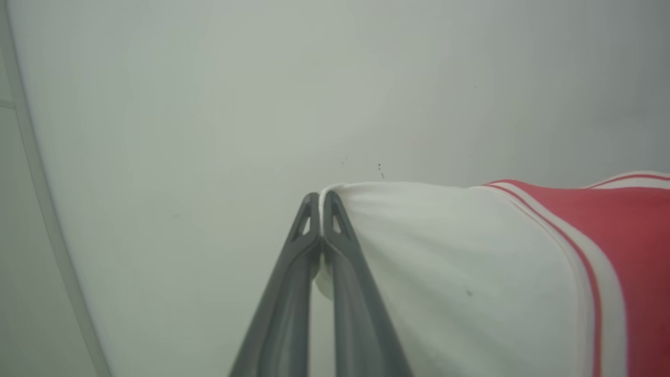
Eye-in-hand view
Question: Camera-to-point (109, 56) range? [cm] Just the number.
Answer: 53.4

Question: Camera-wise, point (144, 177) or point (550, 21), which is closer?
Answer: point (144, 177)

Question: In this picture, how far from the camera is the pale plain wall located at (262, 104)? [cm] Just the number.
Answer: 58.2

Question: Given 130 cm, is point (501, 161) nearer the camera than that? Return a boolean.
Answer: true

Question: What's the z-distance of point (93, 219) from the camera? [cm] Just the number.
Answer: 55.5

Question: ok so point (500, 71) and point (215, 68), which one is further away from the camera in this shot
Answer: point (500, 71)

